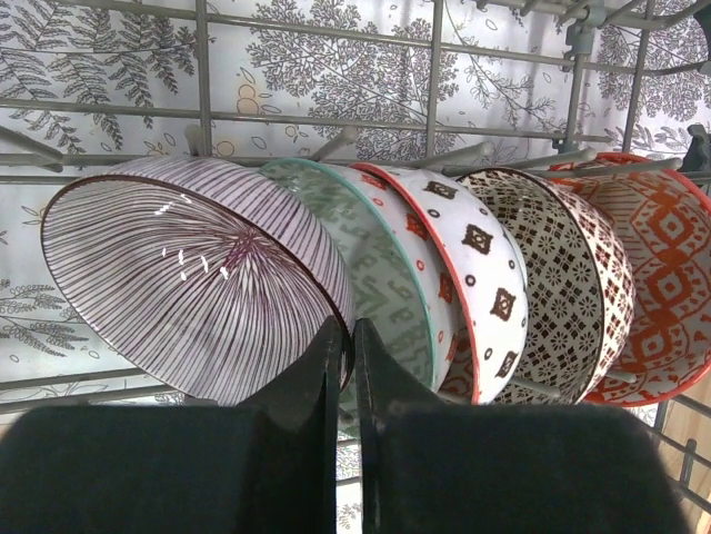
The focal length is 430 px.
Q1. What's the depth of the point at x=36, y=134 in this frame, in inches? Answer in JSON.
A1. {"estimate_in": 7.7}

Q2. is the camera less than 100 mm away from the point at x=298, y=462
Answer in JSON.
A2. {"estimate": true}

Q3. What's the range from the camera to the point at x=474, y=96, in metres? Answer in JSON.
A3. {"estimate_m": 0.261}

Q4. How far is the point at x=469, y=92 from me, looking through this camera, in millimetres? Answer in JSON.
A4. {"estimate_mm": 259}

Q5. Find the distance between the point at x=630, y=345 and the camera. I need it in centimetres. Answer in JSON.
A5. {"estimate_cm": 22.2}

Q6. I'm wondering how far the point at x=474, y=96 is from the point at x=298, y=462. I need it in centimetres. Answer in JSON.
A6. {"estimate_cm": 26.1}

